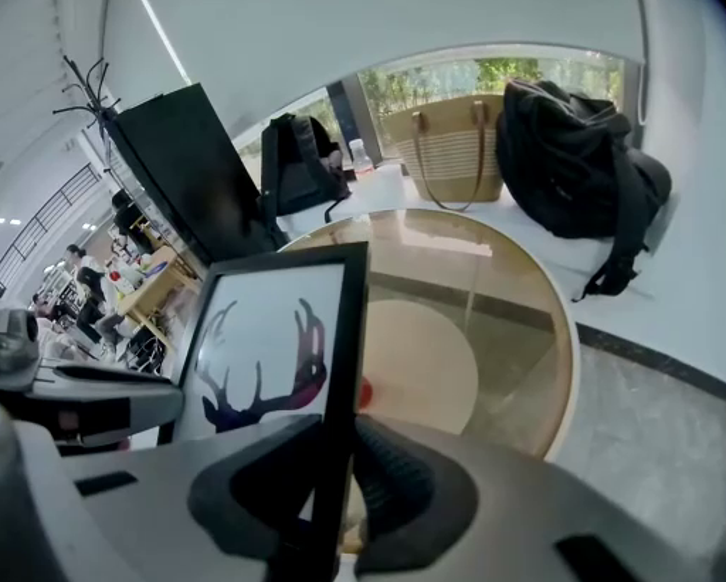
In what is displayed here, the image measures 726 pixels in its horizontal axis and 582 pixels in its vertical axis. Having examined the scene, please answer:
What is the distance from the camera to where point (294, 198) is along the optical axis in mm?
759

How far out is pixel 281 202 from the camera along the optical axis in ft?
2.532

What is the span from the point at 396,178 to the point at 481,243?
0.360 meters

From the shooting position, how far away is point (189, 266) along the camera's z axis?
87.3cm

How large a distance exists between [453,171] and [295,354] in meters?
0.568

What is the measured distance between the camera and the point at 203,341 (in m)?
0.134

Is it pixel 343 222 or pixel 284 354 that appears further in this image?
pixel 343 222

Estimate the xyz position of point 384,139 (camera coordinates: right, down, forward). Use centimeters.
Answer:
(10.2, -64.3, 82.0)

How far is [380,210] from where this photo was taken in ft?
1.604

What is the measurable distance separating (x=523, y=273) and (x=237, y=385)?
400mm

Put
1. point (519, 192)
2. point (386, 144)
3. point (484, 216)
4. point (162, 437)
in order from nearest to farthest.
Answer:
point (162, 437) → point (519, 192) → point (484, 216) → point (386, 144)

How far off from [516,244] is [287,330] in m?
0.364

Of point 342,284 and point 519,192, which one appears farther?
point 519,192

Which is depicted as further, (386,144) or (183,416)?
(386,144)

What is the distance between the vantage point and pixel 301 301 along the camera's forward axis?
0.133 m

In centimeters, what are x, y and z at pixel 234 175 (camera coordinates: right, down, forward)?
(-50.8, -48.1, 72.9)

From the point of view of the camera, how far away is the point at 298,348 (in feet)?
0.398

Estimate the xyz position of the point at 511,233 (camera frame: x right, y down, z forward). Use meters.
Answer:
(0.339, -0.134, 0.439)

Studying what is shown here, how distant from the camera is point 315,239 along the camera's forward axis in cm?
52.1

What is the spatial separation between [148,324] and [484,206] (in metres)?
1.577

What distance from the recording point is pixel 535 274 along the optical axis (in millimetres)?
281

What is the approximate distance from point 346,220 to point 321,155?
0.404 m

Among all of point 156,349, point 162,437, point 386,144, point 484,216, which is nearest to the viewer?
point 162,437
